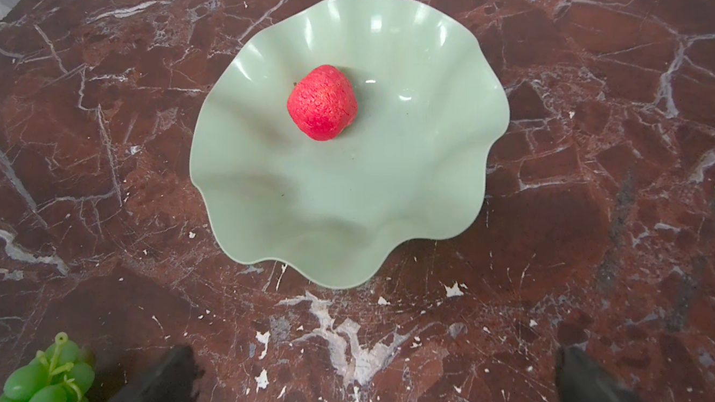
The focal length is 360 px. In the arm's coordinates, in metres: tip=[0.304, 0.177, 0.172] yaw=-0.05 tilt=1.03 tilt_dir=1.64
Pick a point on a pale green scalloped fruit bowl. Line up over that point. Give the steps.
Pale green scalloped fruit bowl: pixel (341, 242)
Going straight down, the gripper lands at: (418, 381)
Error right in the picture: about -0.045 m
Error up in the picture: about 0.078 m
Picture right, in the arm's axes = (cos(yaw), sin(yaw)) = (cos(-0.05), sin(-0.05)) = (0.999, -0.050)
Picture up, in the arm's axes = (-sin(yaw), cos(yaw)) = (0.050, 0.999)
Move = error right * picture right + error up * picture up = -0.045 * (0.999, -0.050) + 0.078 * (0.050, 0.999) = (-0.041, 0.080) m
Goal = tip + move = (0.304, 0.177) + (-0.041, 0.080) = (0.263, 0.257) m
Length of the move = sqrt((-0.041)^2 + 0.080^2) = 0.090 m
Lined up before moving (within 0.02 m)? 0.090 >= 0.02, so no
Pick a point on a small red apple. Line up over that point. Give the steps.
Small red apple: pixel (322, 102)
Going straight down, the gripper lands at: (418, 381)
Error right in the picture: about -0.057 m
Error up in the picture: about 0.177 m
Picture right, in the arm's axes = (cos(yaw), sin(yaw)) = (cos(-0.05), sin(-0.05)) = (0.999, -0.050)
Picture up, in the arm's axes = (-sin(yaw), cos(yaw)) = (0.050, 0.999)
Move = error right * picture right + error up * picture up = -0.057 * (0.999, -0.050) + 0.177 * (0.050, 0.999) = (-0.048, 0.180) m
Goal = tip + move = (0.304, 0.177) + (-0.048, 0.180) = (0.256, 0.357) m
Length of the move = sqrt((-0.048)^2 + 0.180^2) = 0.186 m
Lined up before moving (within 0.02 m)? 0.186 >= 0.02, so no
